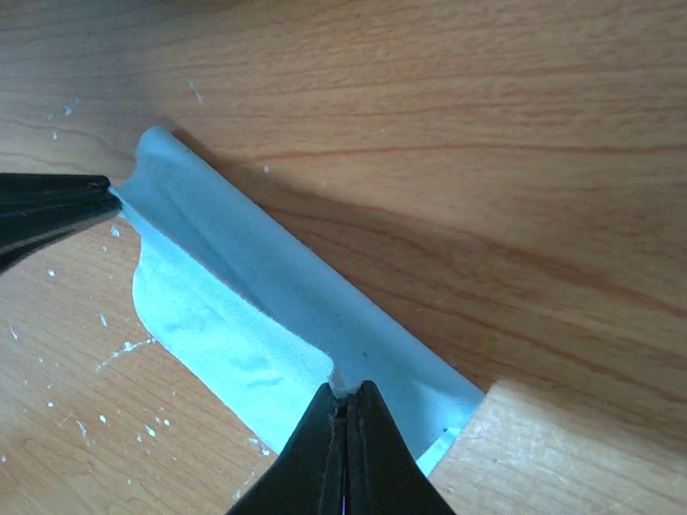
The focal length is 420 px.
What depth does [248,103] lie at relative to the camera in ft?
0.430

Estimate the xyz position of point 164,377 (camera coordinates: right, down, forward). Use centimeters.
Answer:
(-7.6, 5.2, 17.8)

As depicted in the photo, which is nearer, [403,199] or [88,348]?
[403,199]

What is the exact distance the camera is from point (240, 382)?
15.1cm

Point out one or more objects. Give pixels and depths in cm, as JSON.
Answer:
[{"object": "cloth", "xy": [247, 311], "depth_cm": 14.1}]

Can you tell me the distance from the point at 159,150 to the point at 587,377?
0.485ft

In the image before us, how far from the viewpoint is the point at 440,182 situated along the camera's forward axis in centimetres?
10.3

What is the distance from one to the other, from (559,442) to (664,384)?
2.6cm

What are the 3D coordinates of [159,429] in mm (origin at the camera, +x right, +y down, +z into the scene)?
(-82, 78, 186)

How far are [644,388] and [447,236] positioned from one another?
53mm

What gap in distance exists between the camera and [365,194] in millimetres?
115

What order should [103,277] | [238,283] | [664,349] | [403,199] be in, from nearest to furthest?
[664,349]
[403,199]
[238,283]
[103,277]

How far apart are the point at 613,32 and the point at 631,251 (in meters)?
0.043

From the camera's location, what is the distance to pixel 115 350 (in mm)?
196

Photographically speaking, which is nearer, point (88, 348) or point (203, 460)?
point (203, 460)

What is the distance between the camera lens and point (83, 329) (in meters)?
0.208

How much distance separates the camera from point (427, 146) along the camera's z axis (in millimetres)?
103

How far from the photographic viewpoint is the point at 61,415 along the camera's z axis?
23.7cm
